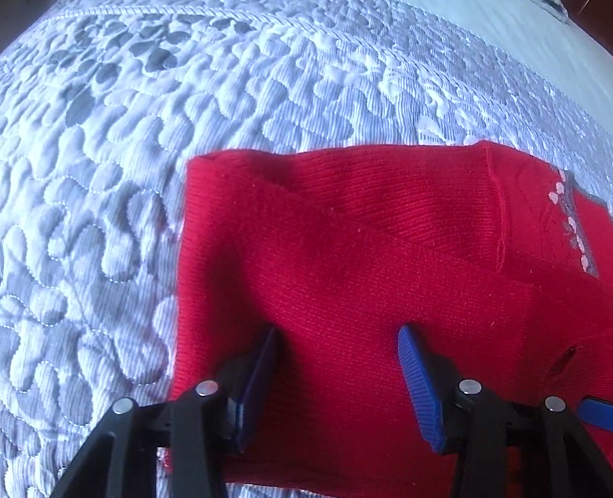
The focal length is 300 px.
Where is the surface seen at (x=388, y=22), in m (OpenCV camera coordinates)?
(0.070, -0.213, 0.214)

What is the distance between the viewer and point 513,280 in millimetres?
127

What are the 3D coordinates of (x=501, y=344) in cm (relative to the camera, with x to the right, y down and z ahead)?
(9.3, 4.6, 11.7)

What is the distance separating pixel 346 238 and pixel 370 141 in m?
0.08

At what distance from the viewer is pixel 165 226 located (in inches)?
5.32

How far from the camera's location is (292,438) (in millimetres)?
102

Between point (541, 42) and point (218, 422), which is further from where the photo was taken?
point (541, 42)

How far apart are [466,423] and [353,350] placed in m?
0.06

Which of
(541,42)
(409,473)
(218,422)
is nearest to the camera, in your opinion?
(218,422)

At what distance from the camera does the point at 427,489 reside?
9.3 cm

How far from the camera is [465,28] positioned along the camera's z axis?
0.24 meters

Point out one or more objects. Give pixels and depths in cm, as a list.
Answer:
- red sweater (388,272): 12.0 cm
- quilted bedspread (95,164): 13.6 cm

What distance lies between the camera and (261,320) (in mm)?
116

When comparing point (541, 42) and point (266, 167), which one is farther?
point (541, 42)

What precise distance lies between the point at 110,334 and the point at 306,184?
0.12m

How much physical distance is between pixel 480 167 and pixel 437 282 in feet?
0.29

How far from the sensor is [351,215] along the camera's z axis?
12.7 centimetres

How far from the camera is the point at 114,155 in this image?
0.456 feet
